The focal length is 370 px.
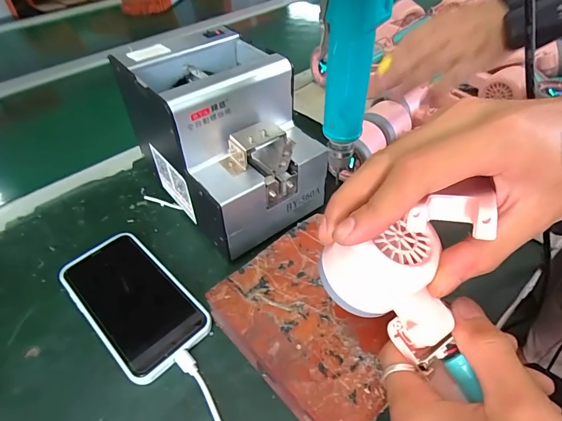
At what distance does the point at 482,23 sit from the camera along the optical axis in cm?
34.0

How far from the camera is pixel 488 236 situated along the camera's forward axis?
0.164 m

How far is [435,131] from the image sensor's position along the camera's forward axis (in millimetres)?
191

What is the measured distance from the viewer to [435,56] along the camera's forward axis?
0.350 m

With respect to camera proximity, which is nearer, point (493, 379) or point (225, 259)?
point (493, 379)

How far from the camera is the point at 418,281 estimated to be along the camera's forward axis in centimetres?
19.8

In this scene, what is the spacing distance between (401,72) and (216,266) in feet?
0.854

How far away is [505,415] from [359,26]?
23.6 centimetres

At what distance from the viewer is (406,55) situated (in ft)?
1.184

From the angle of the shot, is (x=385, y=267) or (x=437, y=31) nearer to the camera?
(x=385, y=267)

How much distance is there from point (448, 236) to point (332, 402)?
12.4 cm

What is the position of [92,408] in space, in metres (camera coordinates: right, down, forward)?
(-0.136, 0.143, 0.266)

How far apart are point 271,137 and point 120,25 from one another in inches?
35.13

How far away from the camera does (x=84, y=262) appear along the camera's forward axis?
34.6 cm

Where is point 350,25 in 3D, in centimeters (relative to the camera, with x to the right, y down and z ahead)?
(4.8, -12.6, 25.1)

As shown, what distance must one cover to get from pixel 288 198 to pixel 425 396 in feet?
0.673

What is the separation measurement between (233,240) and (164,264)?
0.073m

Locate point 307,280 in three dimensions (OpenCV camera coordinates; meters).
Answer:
(0.021, 0.055, 0.291)

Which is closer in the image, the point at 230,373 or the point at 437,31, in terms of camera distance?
the point at 230,373

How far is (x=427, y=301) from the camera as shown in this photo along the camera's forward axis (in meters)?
0.202

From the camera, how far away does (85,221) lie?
15.45 inches

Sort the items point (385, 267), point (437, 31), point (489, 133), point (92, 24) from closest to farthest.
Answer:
point (489, 133), point (385, 267), point (437, 31), point (92, 24)

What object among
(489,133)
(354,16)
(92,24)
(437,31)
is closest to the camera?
(489,133)
